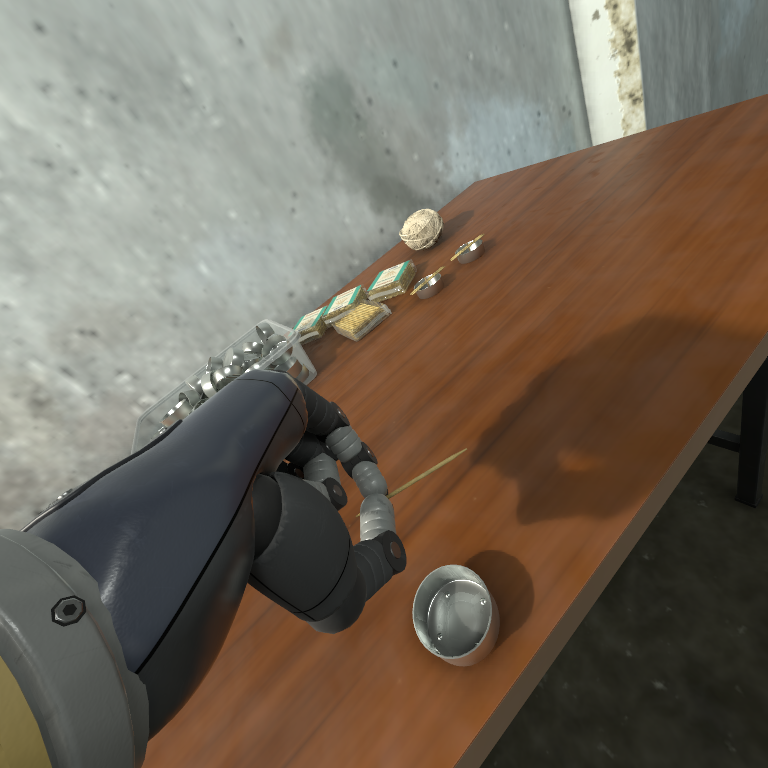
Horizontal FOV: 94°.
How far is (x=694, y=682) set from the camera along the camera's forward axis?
2.001 ft

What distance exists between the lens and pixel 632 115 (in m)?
0.882

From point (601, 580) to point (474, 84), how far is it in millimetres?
949

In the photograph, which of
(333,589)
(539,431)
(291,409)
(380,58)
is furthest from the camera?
(380,58)

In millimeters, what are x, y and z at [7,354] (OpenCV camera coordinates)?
(-525, -41, 494)

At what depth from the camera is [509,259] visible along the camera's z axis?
425 mm

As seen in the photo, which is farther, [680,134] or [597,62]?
[597,62]

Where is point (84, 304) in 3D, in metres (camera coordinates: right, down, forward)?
(-0.442, -0.117, 0.523)

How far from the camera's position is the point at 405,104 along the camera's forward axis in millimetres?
694

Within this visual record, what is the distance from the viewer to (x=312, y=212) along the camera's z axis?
25.80 inches

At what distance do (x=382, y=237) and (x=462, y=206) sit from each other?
16.9cm

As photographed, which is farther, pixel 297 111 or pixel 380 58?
pixel 380 58

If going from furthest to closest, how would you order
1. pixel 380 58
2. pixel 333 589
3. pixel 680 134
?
pixel 380 58, pixel 680 134, pixel 333 589

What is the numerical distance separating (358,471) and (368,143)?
0.709 metres

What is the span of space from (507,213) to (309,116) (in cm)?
38.3

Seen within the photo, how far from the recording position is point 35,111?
1.481 ft

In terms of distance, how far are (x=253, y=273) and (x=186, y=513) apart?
2.071ft

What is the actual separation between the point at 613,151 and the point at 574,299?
0.374 meters

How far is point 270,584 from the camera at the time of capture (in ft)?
0.305

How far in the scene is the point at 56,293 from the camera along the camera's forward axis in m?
0.504

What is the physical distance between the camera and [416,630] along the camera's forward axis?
163mm

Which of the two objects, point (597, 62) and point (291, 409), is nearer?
point (291, 409)

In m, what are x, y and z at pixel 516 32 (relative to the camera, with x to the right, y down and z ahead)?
(0.292, -0.774, 0.781)
